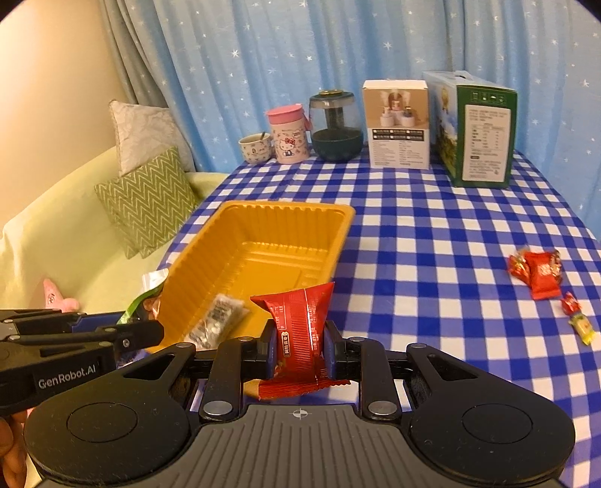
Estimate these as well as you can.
Give me the range from the camera to the spot at pixel (432,66).
A: 53.5 cm B: 31.3 cm C: 91.4 cm D: 156.0 cm
A: 53.5 cm
does the spot at pixel (289,103) sit closer to the lens than the spot at pixel (138,152) does
A: No B: Yes
B: Yes
Seen from the camera, which is farther off, the spot at pixel (202,375) or the spot at pixel (380,264)?
A: the spot at pixel (202,375) B: the spot at pixel (380,264)
B: the spot at pixel (380,264)
Can you measure the spot at pixel (202,375) to the spot at pixel (432,66)?
A: 79.2 cm B: 38.8 cm C: 161.5 cm D: 329.4 cm
A: 79.2 cm
Give me the depth of the spot at pixel (380,46).
A: 251.5 cm B: 65.4 cm C: 128.3 cm
B: 65.4 cm
Less than 52 cm between the lens and the spot at pixel (508,342)?
A: No B: Yes
B: Yes
